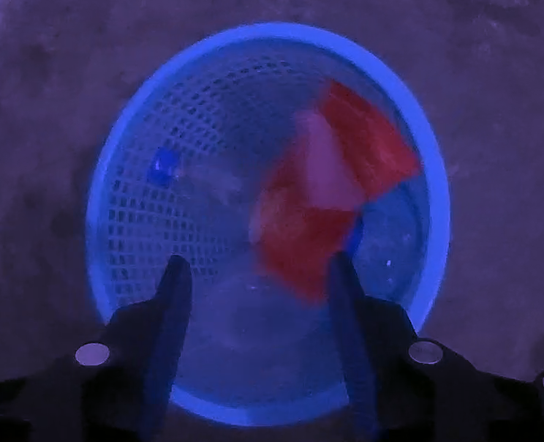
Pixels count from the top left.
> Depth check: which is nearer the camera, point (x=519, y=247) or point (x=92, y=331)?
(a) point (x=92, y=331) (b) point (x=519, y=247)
b
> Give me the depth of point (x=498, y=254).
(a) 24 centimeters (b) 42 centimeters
b
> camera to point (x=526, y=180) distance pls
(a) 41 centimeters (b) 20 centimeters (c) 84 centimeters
a
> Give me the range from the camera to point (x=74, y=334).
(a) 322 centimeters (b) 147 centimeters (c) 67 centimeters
c
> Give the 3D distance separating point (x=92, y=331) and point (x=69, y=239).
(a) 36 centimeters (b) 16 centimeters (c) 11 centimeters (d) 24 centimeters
b
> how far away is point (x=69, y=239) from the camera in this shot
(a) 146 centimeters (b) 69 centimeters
b
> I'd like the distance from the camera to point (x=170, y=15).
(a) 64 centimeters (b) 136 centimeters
a
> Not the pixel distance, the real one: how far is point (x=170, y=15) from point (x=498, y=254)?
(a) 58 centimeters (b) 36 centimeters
a
